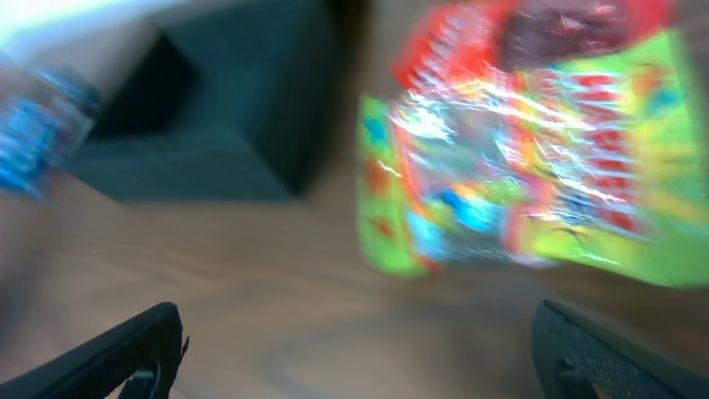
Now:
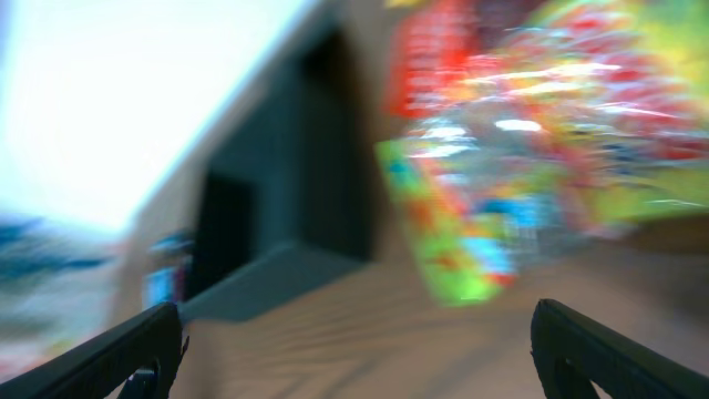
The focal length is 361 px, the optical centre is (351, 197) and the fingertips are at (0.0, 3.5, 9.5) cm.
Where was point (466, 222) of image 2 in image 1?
[418, 201]
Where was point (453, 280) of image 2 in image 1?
[387, 248]
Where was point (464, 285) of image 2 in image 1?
[395, 256]
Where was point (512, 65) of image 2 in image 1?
[521, 90]
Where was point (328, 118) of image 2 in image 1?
[328, 48]
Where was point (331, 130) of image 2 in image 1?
[326, 61]
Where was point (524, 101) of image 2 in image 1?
[516, 124]
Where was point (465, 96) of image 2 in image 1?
[467, 96]
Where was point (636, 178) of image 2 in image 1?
[578, 227]
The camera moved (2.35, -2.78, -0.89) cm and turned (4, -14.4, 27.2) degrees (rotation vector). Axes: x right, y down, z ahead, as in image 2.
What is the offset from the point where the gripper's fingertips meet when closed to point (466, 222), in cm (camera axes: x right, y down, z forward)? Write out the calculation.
Same point in image 1: (418, 201)
Lens distortion: small
With the camera's turn undone = (418, 201) rotated by (-4, 14.4, -27.2) degrees = (515, 171)
Disparity in y = 171 - 222 = -51 px
Pixels from centre = 171 - 197 = -26 px
Depth = (focal length * move down - pixels from centre * move ahead) / disparity = (361 * (-2.78) - (-26) * (-0.89)) / (-51) = (-1003.58 - 23.14) / (-51) = -1026.72 / (-51) = 20.1 cm
Right of the camera = (x - centre x) * depth / focal length = (466 - 351) * 20.1 / 361 = 6.4 cm
Down from the camera = (y - centre y) * depth / focal length = (222 - 197) * 20.1 / 361 = 1.4 cm
From the fingertips = (right, down, depth) - fingertips = (6.4, 1.4, 20.1) - (0.0, 3.5, 9.5) = (6.4, -2.1, 10.6) cm
If I closed now, would that point be between the fingertips? no
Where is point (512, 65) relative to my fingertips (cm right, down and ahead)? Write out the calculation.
Same point in image 1: (521, 90)
Lens distortion: small
With the camera's turn undone = (521, 90) rotated by (-4, 14.4, -27.2) degrees = (563, 8)
Disparity in y = 8 - 65 = -57 px
Pixels from centre = 8 - 197 = -189 px
Depth = (focal length * move down - pixels from centre * move ahead) / disparity = (361 * (-2.78) - (-189) * (-0.89)) / (-57) = (-1003.58 - 168.21) / (-57) = -1171.79 / (-57) = 20.6 cm
Right of the camera = (x - centre x) * depth / focal length = (512 - 351) * 20.6 / 361 = 9.2 cm
Down from the camera = (y - centre y) * depth / focal length = (65 - 197) * 20.6 / 361 = -7.5 cm
From the fingertips = (right, down, depth) - fingertips = (9.2, -7.5, 20.6) - (0.0, 3.5, 9.5) = (9.2, -11.0, 11.1) cm
If I closed now, would that point be between the fingertips? no
